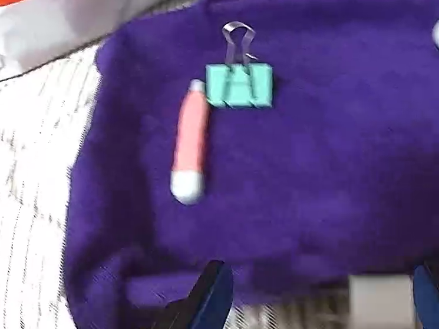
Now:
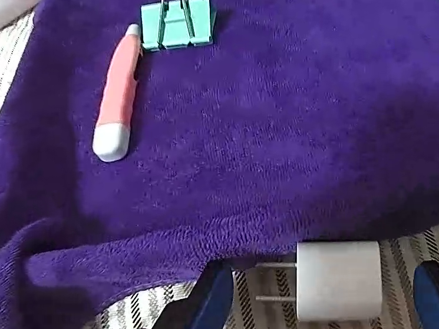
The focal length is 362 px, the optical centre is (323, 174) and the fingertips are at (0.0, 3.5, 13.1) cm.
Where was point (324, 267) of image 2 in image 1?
[370, 294]
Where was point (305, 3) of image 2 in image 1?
[347, 73]
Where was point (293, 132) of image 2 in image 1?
[340, 188]
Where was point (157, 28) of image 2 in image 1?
[222, 88]
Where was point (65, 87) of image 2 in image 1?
[136, 132]
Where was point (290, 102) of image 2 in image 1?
[337, 163]
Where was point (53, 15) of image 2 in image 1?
[122, 64]
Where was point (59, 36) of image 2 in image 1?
[128, 85]
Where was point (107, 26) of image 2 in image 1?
[173, 79]
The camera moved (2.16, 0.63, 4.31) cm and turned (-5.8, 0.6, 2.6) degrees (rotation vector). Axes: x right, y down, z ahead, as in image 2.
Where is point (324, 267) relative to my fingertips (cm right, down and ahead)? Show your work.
Same point in image 1: (370, 294)
Lens distortion: too large to triangulate
Depth by eye ~ 11.6 cm
Right of the camera = (x - centre x) * depth / focal length = (324 - 323) * 11.6 / 362 = 0.0 cm
Down from the camera = (y - centre y) * depth / focal length = (267 - 174) * 11.6 / 362 = 3.0 cm
From the fingertips = (right, down, depth) - fingertips = (0.0, 3.0, 11.6) - (0.0, 3.5, 13.1) = (0.0, -0.5, -1.5) cm
Between the fingers? yes
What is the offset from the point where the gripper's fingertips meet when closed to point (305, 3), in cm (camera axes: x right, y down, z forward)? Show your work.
Same point in image 1: (347, 73)
Lens distortion: too large to triangulate
Depth by eye ~ 20.6 cm
Right of the camera ~ -1.1 cm
Down from the camera ~ -10.6 cm
From the fingertips = (right, down, depth) - fingertips = (-1.1, -10.6, 20.6) - (0.0, 3.5, 13.1) = (-1.1, -14.1, 7.5) cm
Between the fingers? no
